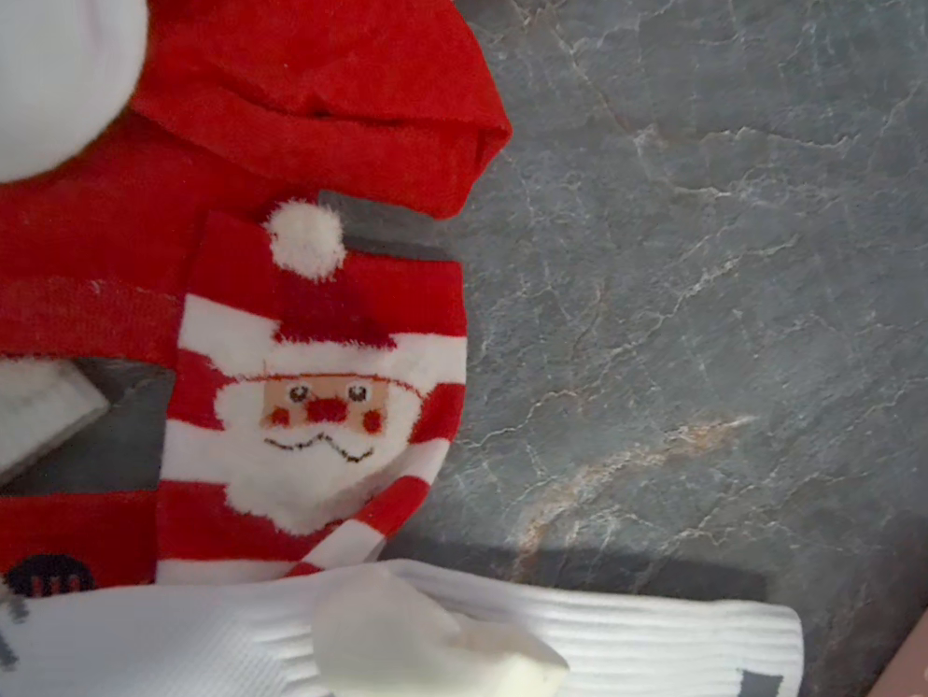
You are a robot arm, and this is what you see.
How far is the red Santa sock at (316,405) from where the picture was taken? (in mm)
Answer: 170mm.
